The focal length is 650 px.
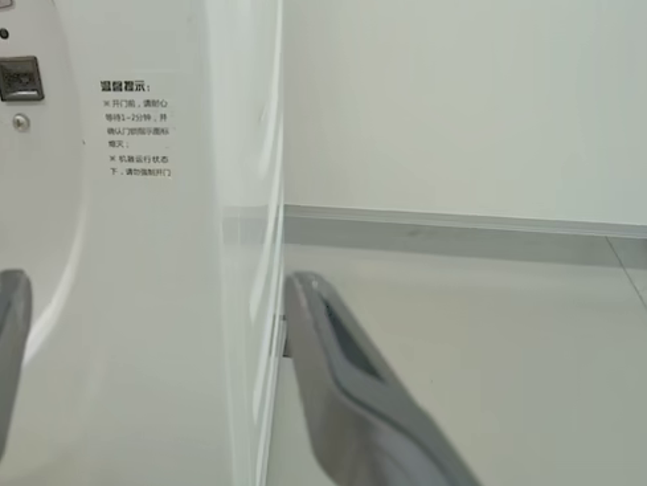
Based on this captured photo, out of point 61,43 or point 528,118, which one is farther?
point 528,118

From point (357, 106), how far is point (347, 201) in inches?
5.31

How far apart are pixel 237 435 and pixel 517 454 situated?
419 millimetres

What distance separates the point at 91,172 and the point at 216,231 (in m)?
0.06

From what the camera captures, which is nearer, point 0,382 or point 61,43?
point 0,382

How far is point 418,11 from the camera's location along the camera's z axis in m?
0.81

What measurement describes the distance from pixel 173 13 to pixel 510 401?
64.3cm

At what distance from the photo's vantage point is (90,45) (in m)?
0.26

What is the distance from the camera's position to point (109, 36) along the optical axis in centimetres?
25.7

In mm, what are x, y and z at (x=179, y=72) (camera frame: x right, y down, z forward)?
(-58, -71, 266)

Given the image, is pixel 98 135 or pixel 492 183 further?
pixel 492 183

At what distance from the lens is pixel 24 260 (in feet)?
1.08

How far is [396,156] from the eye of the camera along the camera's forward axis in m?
0.91

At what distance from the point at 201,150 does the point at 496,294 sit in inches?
28.80

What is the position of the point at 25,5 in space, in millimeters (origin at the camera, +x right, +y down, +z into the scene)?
(-126, -105, 265)

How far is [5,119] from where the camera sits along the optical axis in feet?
0.95

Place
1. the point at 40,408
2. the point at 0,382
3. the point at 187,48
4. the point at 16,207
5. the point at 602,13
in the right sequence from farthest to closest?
1. the point at 602,13
2. the point at 40,408
3. the point at 16,207
4. the point at 187,48
5. the point at 0,382

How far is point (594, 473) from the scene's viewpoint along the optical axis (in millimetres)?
707

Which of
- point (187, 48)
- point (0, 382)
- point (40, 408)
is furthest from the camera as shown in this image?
point (40, 408)

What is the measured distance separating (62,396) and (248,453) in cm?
14.3

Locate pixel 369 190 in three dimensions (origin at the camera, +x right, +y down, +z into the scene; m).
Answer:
(0.056, -0.073, 0.933)

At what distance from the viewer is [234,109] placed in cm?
31.7

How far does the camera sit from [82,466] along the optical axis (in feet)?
1.29
